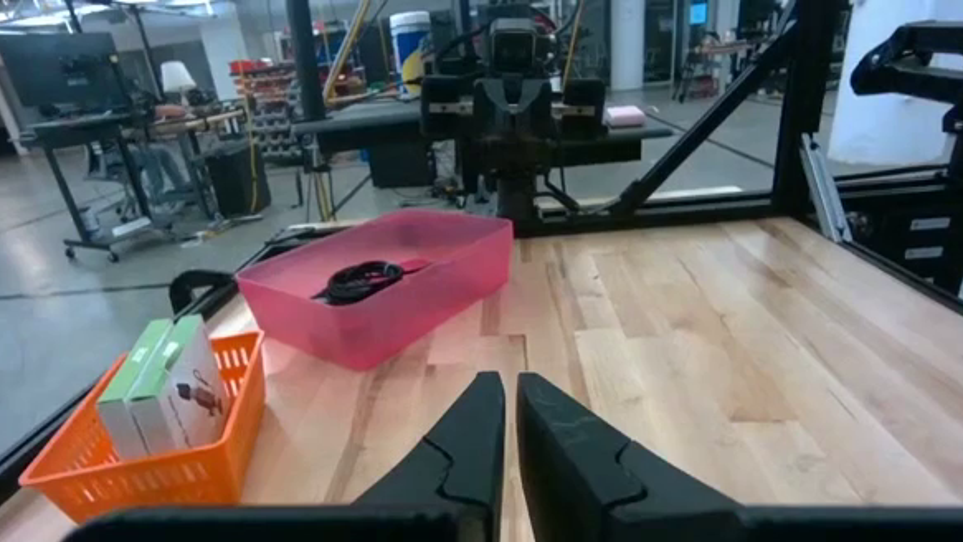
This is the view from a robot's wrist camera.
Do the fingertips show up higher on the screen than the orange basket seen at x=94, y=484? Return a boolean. True.
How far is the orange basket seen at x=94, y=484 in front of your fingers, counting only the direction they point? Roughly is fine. About 16 cm.
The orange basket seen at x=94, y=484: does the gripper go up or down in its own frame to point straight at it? Down.
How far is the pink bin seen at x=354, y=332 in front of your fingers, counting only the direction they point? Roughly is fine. About 31 cm.
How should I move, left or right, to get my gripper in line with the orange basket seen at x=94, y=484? Left.
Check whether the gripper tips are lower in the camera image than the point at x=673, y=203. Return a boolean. True.
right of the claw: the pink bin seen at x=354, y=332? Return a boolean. False
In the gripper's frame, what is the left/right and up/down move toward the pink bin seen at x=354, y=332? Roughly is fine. Left by 10 cm; down by 12 cm.
